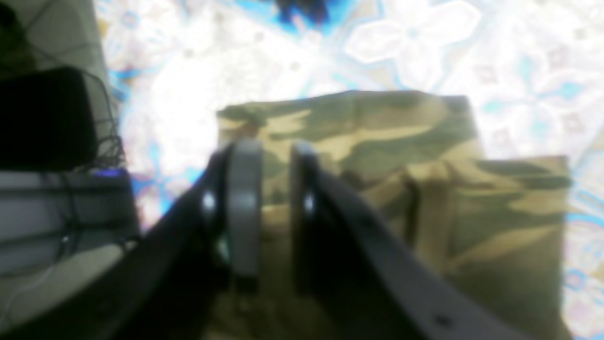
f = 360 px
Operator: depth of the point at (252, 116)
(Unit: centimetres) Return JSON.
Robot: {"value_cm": 25.5}
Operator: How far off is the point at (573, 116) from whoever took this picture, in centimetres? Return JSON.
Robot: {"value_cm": 25.5}
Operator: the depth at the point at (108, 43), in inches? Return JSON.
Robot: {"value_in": 10.6}
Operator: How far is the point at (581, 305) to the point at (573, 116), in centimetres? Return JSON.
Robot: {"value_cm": 12.5}
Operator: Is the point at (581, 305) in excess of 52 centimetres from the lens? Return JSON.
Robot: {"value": false}
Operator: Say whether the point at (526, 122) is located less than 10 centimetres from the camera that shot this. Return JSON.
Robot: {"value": false}
